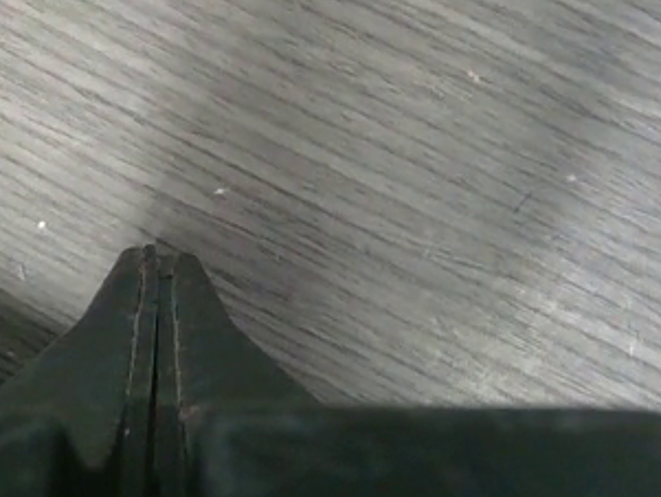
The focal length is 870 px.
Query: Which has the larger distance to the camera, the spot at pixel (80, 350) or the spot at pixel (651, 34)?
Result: Seen from the camera, of the spot at pixel (80, 350) and the spot at pixel (651, 34) the further one is the spot at pixel (651, 34).
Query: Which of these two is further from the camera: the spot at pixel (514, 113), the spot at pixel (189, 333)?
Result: Comparing how far the spot at pixel (514, 113) and the spot at pixel (189, 333) are from the camera, the farther is the spot at pixel (514, 113).
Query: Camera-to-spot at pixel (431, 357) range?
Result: From the lens, the spot at pixel (431, 357) is about 15.5 centimetres away.
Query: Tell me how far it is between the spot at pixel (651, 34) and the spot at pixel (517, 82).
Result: The vector from the spot at pixel (651, 34) to the spot at pixel (517, 82) has a length of 2.1 centimetres.
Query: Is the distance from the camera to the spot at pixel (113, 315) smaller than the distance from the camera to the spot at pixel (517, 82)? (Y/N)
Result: Y
